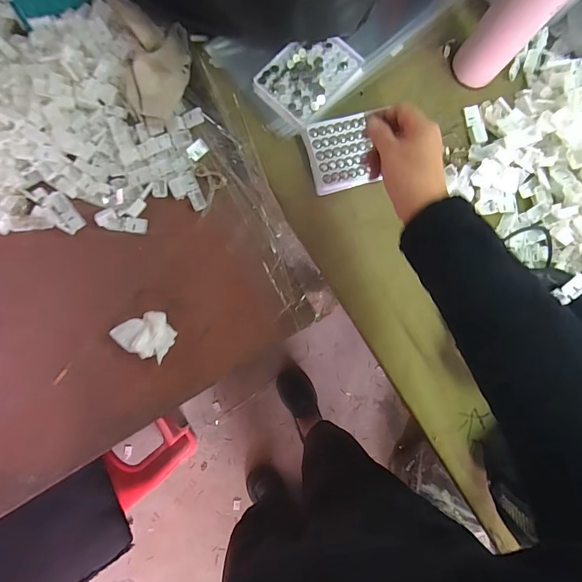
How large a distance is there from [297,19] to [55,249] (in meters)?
0.435

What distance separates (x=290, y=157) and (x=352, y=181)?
89 mm

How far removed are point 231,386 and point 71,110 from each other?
36.04 inches

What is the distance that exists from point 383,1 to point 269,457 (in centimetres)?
117.5

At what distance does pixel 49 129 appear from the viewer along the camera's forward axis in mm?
495

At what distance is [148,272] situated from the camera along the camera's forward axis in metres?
0.520

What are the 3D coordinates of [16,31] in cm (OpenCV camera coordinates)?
(-37.6, -35.5, 51.7)

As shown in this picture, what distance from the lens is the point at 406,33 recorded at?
1.757ft

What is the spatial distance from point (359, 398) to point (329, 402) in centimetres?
9.9

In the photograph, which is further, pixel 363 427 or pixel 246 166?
pixel 363 427

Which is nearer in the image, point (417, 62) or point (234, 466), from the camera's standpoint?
point (417, 62)

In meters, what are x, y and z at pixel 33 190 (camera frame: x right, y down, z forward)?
(-0.342, -0.133, 0.502)

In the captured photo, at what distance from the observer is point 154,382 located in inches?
19.60

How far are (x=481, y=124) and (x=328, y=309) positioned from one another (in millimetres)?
335

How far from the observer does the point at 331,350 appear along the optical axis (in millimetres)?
1223

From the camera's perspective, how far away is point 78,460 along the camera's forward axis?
49.5 cm

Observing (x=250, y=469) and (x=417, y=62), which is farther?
(x=250, y=469)

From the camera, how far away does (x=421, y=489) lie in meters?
1.092

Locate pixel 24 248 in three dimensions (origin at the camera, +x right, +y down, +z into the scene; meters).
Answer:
(-0.359, -0.057, 0.509)

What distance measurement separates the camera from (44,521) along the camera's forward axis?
67.2cm

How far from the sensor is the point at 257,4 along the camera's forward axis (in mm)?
466
